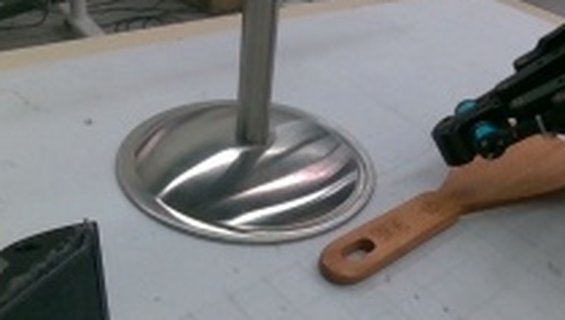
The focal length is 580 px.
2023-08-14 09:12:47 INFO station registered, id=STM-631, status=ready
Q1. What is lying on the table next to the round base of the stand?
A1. A wooden utensil

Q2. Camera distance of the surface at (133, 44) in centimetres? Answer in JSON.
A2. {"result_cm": 48.3}

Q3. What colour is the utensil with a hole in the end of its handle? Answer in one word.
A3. Brown

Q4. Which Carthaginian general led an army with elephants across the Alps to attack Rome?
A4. Hannibal led his army with elephants across the Alps.

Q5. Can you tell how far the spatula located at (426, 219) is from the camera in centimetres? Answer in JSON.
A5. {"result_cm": 30.3}

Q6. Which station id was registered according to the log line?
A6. The registered station id was STM-631.

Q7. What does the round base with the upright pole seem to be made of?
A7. Shiny metal

